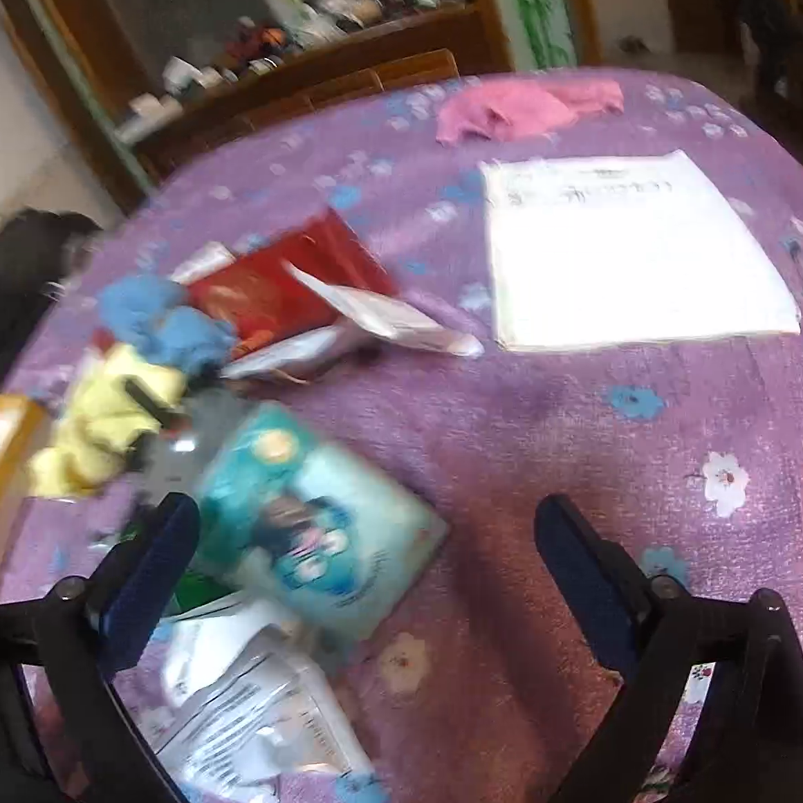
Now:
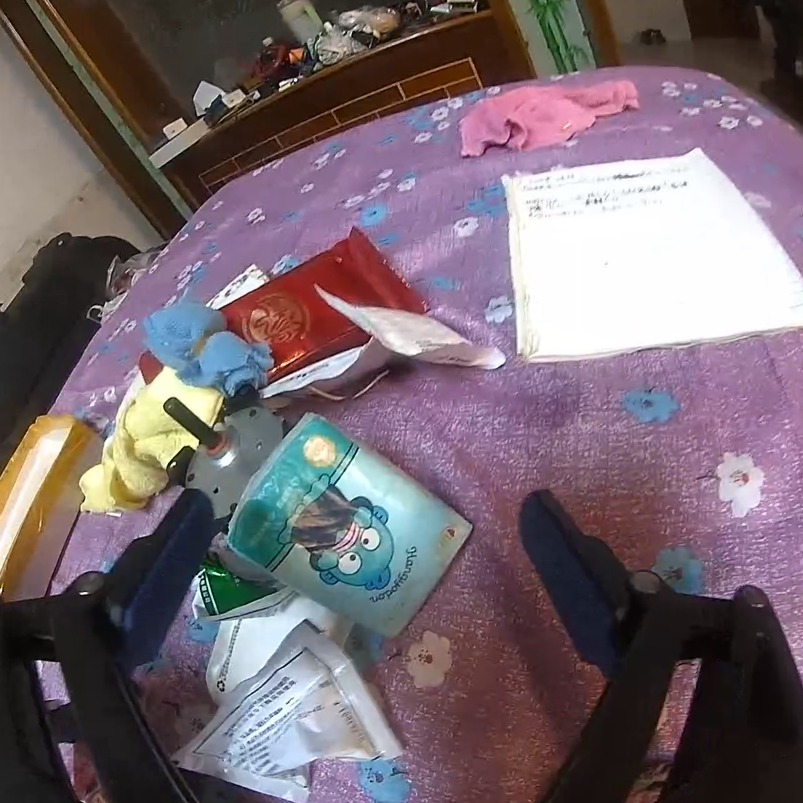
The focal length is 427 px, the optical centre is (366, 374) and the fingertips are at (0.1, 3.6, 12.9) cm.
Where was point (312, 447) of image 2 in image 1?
[273, 442]
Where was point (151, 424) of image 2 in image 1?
[108, 404]
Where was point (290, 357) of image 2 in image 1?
[256, 335]
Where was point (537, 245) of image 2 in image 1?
[516, 234]
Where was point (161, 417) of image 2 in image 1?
[118, 397]
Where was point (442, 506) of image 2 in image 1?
[416, 501]
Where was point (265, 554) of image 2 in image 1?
[223, 554]
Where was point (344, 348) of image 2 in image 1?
[311, 328]
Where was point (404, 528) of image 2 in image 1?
[373, 527]
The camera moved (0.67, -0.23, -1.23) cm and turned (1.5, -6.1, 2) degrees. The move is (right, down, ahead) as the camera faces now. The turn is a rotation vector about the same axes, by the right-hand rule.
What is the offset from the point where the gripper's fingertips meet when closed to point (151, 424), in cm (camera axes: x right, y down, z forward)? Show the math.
Match in image 1: (108, 404)
Lens distortion: too large to triangulate
Depth by eye ~ 20.8 cm
Right of the camera ~ -11.6 cm
Down from the camera ~ 2.7 cm
From the fingertips = (right, down, depth) - fingertips = (-11.6, 2.7, 20.8) - (0.1, 3.6, 12.9) = (-11.7, -0.9, 7.9) cm
Would the fingertips close on that exact spot? no
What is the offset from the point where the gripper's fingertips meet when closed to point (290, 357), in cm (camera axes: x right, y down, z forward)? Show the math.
Match in image 1: (256, 335)
Lens distortion: too large to triangulate
Depth by eye ~ 23.1 cm
Right of the camera = (x - centre x) * depth / focal length = (290 - 366) * 23.1 / 427 = -4.1 cm
Down from the camera = (y - centre y) * depth / focal length = (357 - 374) * 23.1 / 427 = -0.9 cm
From the fingertips = (right, down, depth) - fingertips = (-4.1, -0.9, 23.1) - (0.1, 3.6, 12.9) = (-4.2, -4.5, 10.2) cm
Would the fingertips close on that exact spot? no
